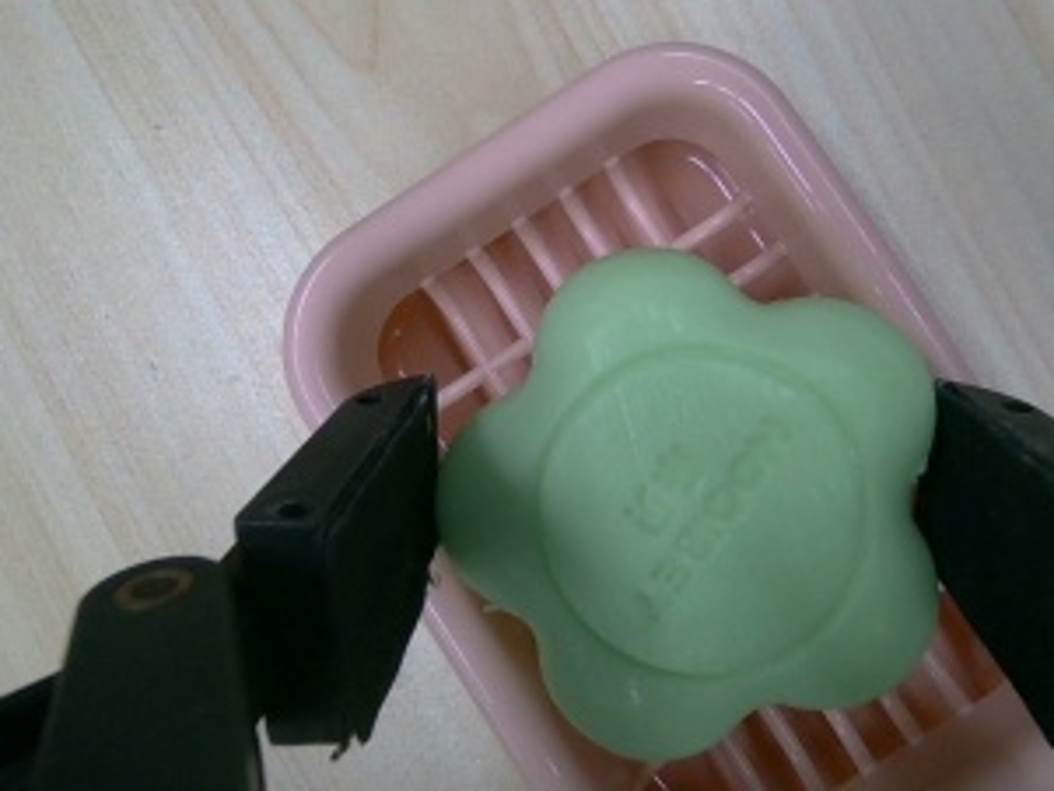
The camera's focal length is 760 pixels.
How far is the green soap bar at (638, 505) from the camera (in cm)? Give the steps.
Actual span ≈ 5.0 cm
Opposite edges: (439, 509), (908, 500)
Apparent span = √((908 − 439)² + (509 − 500)²) = 469 px
Depth = focal length × actual span ÷ apparent span = 760 × 5.0 ÷ 469 = 8.1 cm
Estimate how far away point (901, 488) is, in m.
0.079
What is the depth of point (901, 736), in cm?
12.2
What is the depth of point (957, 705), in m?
0.120
